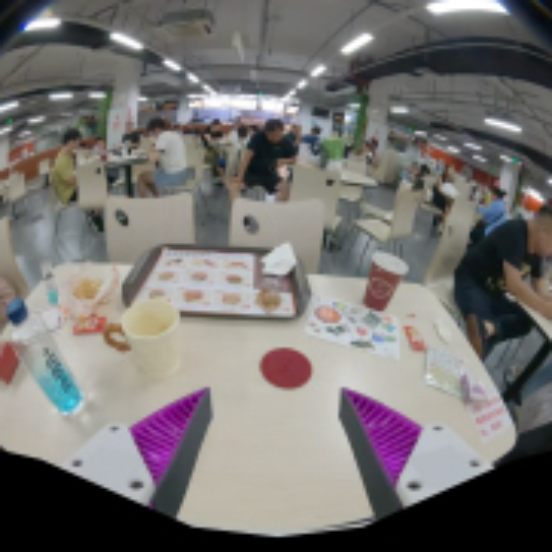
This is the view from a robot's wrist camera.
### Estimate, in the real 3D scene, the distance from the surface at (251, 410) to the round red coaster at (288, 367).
10.8 cm.

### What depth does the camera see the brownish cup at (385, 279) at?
56.4 cm.

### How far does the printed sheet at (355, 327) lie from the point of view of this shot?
55.5 cm.

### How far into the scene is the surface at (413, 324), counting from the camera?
58.8 cm.

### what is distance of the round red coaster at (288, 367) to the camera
44.5 cm.

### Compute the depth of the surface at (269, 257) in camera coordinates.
71.7 cm.

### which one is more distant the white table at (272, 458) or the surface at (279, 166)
The surface at (279, 166).

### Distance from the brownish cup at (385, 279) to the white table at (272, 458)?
43.8 cm.

